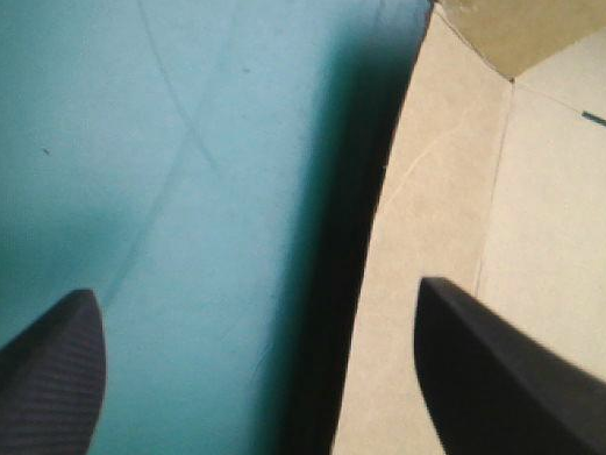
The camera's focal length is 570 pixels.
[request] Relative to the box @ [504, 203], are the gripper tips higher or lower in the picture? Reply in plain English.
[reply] The gripper tips are lower in the picture.
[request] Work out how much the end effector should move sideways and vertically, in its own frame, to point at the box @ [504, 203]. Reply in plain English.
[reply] In the tool frame, pointing the fingers straight at the box @ [504, 203] calls for a shift of 0.134 m to the right and 0.052 m down.
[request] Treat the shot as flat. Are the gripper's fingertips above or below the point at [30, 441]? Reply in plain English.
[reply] In the shot, the gripper's fingertips are above the point at [30, 441].
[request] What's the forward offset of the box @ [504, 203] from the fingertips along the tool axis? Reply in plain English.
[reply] The along-axis distance from the fingertips to the box @ [504, 203] works out to 0.182 m.
